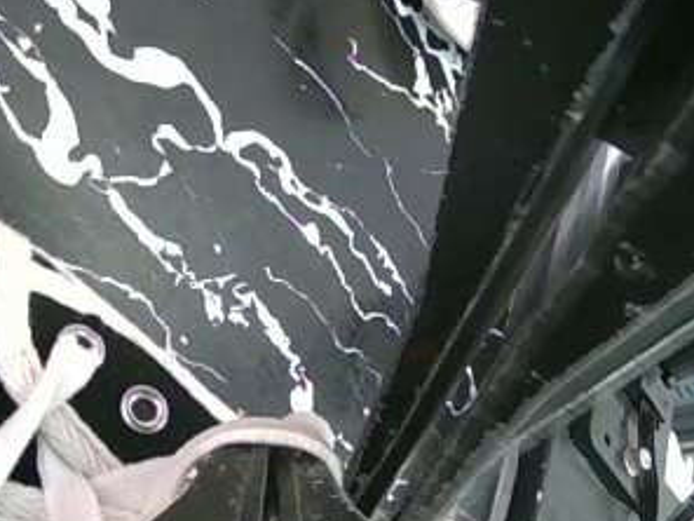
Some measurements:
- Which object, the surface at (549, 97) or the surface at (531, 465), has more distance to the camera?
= surface at (531, 465)
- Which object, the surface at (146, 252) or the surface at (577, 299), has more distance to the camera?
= surface at (146, 252)
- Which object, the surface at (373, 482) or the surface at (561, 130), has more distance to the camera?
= surface at (373, 482)
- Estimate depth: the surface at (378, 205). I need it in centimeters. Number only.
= 32.7
